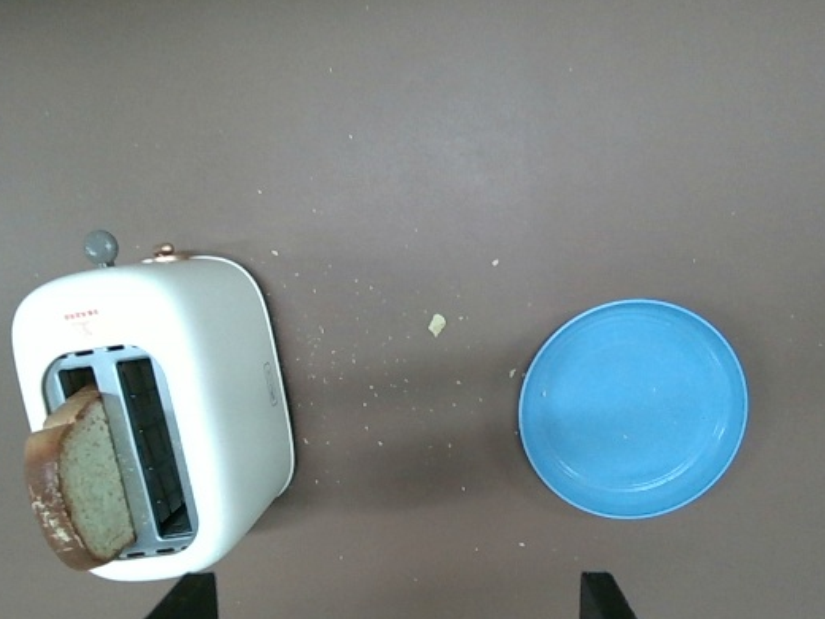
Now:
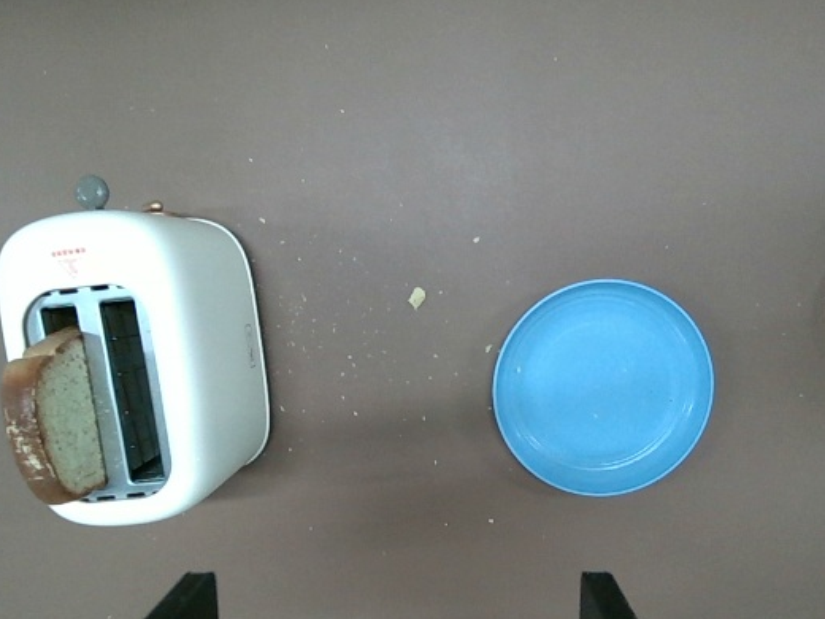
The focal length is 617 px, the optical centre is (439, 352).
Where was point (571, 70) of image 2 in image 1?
[588, 81]
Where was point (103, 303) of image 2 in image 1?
[120, 362]
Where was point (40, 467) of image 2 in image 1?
[68, 539]
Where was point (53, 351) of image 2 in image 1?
[73, 419]
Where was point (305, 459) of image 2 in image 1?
[331, 490]
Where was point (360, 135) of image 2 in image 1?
[371, 161]
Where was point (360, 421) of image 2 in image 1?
[385, 450]
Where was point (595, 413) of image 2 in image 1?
[625, 434]
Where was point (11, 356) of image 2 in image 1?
[33, 425]
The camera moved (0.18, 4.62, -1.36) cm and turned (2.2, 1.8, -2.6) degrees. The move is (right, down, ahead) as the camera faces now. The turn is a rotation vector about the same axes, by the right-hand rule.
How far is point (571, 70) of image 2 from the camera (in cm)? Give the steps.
Same point in image 1: (588, 81)
Lens distortion: small
Corrected for the turn = (588, 81) rotated by (-2.2, -1.8, 2.6) degrees = (577, 117)
Parallax in y = 117 - 70 = 47 px
Pixels from centre = 117 - 352 = -235 px
Depth = (focal length * move down - pixels from centre * move ahead) / parallax = (617 * 4.62 - (-235) * (-1.36)) / 47 = (2850.54 - 319.6) / 47 = 2530.94 / 47 = 53.8 cm
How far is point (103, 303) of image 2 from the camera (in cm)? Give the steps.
Same point in image 1: (120, 362)
Lens distortion: small
Corrected for the turn = (120, 362) rotated by (-2.2, -1.8, 2.6) degrees = (94, 371)
Parallax in y = 371 - 303 = 68 px
Pixels from centre = 371 - 352 = 19 px
Depth = (focal length * move down - pixels from centre * move ahead) / parallax = (617 * 4.62 - 19 * (-1.36)) / 68 = (2850.54 - (-25.84)) / 68 = 2876.38 / 68 = 42.3 cm
